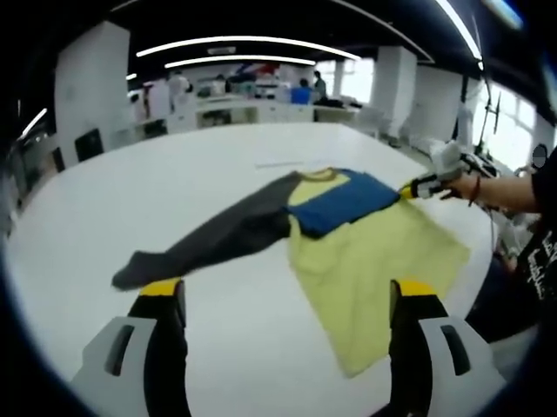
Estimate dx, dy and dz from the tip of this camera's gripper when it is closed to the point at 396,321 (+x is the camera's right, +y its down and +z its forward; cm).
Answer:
(6.0, 1.0, -5.5)

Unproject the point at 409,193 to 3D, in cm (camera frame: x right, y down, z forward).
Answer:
(29.7, -2.8, 37.3)

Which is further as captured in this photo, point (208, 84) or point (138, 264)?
point (208, 84)

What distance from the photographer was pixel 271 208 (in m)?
0.353

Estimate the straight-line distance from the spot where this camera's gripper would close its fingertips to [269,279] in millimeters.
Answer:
119

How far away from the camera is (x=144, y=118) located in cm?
160.1

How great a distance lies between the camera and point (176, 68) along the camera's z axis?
4.072 m

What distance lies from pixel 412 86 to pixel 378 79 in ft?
3.024

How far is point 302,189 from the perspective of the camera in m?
0.413

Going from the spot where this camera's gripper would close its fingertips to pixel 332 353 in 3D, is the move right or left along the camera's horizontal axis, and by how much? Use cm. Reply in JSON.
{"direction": "right", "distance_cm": 5.4}

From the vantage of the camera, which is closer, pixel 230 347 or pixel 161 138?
pixel 230 347

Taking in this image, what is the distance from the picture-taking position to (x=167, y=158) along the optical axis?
0.562 m

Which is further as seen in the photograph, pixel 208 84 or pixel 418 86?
pixel 208 84

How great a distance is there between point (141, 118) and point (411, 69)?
542.4 centimetres

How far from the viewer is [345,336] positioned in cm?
16.6

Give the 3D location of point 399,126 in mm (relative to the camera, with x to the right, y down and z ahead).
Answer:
(2632, -1829, 3442)

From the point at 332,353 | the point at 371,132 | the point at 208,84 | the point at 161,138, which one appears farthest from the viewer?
the point at 208,84

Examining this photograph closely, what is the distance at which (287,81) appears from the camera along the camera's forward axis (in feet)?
17.685

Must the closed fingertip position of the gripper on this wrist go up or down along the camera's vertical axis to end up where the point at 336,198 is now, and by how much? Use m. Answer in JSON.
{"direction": "up", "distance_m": 0.064}

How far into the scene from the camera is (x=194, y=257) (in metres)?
0.245

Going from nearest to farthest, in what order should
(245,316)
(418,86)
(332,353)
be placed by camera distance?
(332,353)
(245,316)
(418,86)

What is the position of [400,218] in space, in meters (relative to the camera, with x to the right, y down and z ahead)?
(0.250, 0.030, 0.347)

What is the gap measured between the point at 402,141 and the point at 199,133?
11.386 feet

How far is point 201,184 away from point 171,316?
0.401m

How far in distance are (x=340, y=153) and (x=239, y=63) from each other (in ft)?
21.021

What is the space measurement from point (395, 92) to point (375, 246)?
15.073 feet

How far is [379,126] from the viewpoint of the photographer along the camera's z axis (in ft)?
7.804
